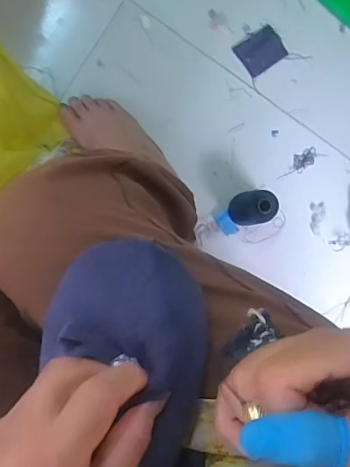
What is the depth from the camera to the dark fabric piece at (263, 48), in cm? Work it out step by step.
Opposite edges: (242, 64), (280, 37)
Physical size parallel to the image plane ~ 7.9 cm
Size in pixels = sqrt((280 - 242)**2 + (64 - 37)**2) = 47 px
Focal length ~ 450 px
Depth = focal length * physical size / size in pixels = 450 * 7.9 / 47 = 75.6 cm
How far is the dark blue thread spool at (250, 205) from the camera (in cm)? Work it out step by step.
Opposite edges: (227, 208), (279, 208)
Physical size parallel to the image plane ~ 8.3 cm
Size in pixels = 279 - 227 = 52 px
Depth = focal length * physical size / size in pixels = 450 * 8.3 / 52 = 71.8 cm
